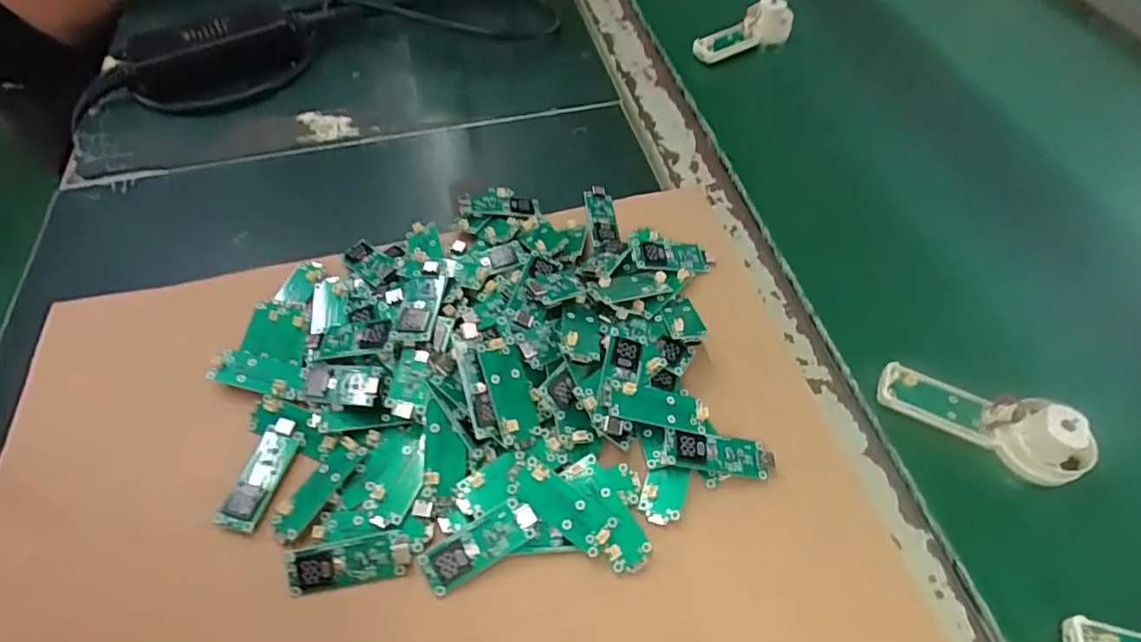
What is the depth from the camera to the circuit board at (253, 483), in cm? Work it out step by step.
Opposite edges: (291, 420), (230, 530)
Physical size across the view ≈ 5.9 cm
Size in pixels = sqrt((291 - 230)^2 + (530 - 420)^2) = 126 px
Focal length ≈ 570 px
Distance from the camera = focal length * physical size / size in pixels = 570 * 5.9 / 126 = 26.7 cm
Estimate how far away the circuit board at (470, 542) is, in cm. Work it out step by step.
Opposite edges: (425, 578), (533, 512)
Physical size across the view ≈ 5.4 cm
Size in pixels = sqrt((533 - 425)^2 + (578 - 512)^2) = 127 px
Distance from the camera = focal length * physical size / size in pixels = 570 * 5.4 / 127 = 24.2 cm
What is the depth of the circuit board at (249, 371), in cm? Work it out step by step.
Opposite edges: (211, 367), (302, 387)
Physical size across the view ≈ 4.8 cm
Size in pixels = sqrt((302 - 211)^2 + (387 - 367)^2) = 93 px
Distance from the camera = focal length * physical size / size in pixels = 570 * 4.8 / 93 = 29.4 cm
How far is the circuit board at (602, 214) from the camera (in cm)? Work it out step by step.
Opposite edges: (593, 185), (604, 249)
Physical size across the view ≈ 3.9 cm
Size in pixels = sqrt((604 - 593)^2 + (249 - 185)^2) = 65 px
Distance from the camera = focal length * physical size / size in pixels = 570 * 3.9 / 65 = 34.2 cm
